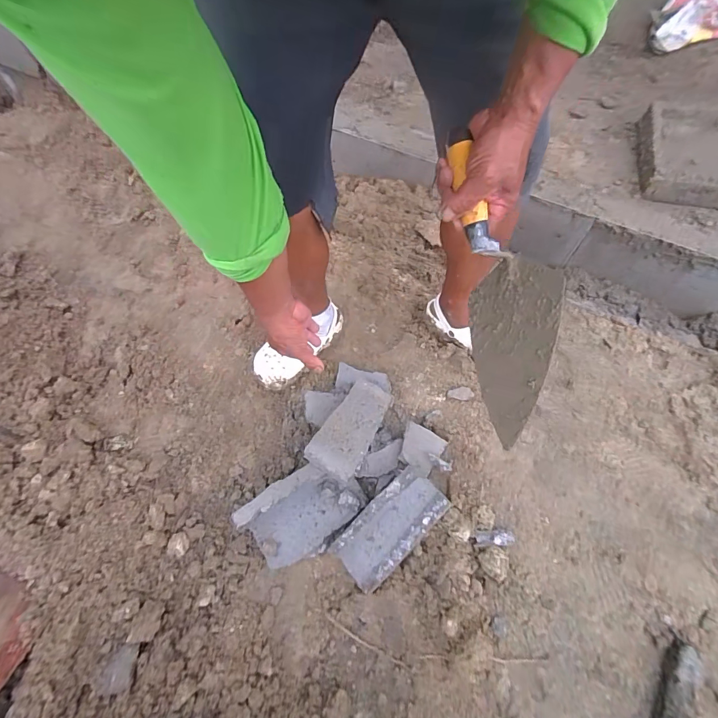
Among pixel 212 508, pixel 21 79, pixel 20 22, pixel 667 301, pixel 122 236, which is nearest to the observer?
pixel 20 22

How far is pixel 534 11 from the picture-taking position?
12.31 inches

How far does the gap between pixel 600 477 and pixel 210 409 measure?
80.5cm

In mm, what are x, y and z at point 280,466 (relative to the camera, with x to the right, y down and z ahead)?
(-159, 218, 771)

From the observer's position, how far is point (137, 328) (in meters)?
1.01

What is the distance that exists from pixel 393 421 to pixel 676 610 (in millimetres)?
558

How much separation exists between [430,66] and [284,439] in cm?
67.7

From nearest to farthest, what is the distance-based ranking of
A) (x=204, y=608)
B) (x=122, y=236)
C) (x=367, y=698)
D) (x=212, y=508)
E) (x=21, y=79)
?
(x=367, y=698), (x=204, y=608), (x=212, y=508), (x=122, y=236), (x=21, y=79)

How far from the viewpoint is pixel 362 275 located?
1.02m

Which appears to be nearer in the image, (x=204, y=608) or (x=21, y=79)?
(x=204, y=608)

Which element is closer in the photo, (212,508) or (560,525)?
(560,525)

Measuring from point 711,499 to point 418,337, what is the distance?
635 millimetres

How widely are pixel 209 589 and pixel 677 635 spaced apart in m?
0.77

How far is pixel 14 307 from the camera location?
0.94 metres

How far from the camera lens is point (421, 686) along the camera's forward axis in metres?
0.59

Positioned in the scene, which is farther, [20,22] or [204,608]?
[204,608]

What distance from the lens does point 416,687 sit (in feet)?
1.95

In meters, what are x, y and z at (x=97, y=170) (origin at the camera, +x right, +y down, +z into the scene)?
(-0.944, -0.682, 1.367)

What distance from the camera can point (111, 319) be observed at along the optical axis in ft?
3.36

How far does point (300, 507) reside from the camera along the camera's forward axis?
2.315 ft

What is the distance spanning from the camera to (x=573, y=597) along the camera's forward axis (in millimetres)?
633

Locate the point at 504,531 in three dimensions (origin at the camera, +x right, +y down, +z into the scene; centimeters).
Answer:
(25.3, 30.1, 65.8)

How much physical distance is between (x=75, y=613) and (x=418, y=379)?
28.36 inches
